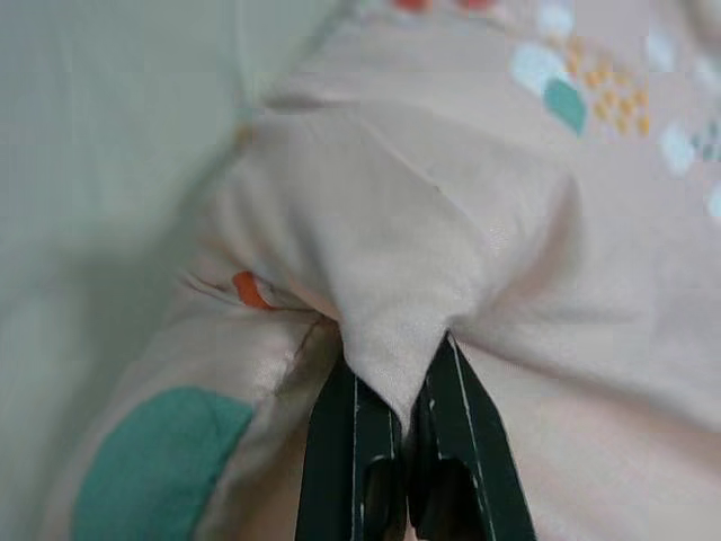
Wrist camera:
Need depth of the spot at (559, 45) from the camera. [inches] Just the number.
6.7
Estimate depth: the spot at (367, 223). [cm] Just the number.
10.0
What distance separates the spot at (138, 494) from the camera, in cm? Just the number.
8.4
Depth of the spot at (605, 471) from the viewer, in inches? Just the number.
4.4
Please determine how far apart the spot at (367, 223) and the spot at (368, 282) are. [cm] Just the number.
1.5
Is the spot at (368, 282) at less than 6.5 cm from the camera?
no
